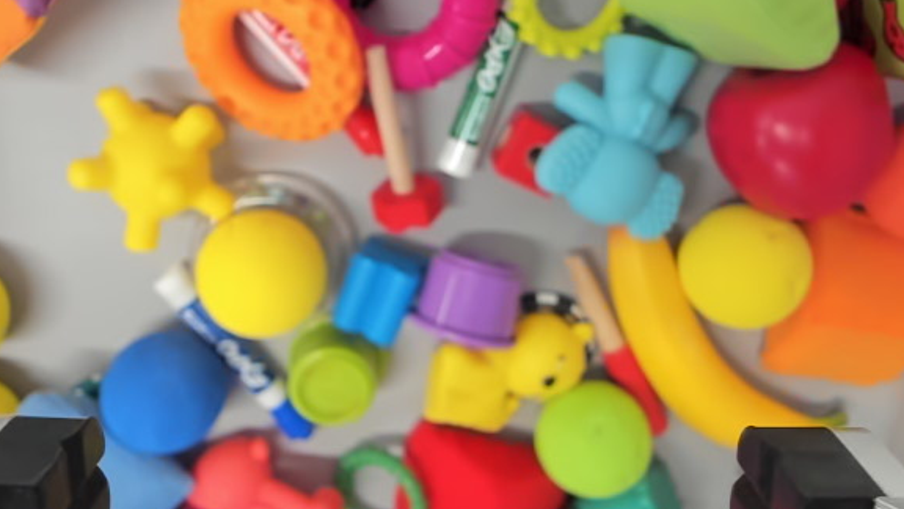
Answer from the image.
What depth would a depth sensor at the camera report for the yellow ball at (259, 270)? Roughly 36.5 centimetres
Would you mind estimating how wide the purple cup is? Roughly 5.0 centimetres
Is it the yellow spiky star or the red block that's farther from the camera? The red block
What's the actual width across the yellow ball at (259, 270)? Roughly 6.2 centimetres
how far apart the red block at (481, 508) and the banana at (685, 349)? Roughly 13.6 centimetres
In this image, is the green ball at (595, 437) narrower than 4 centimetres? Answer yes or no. No
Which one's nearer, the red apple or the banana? The red apple
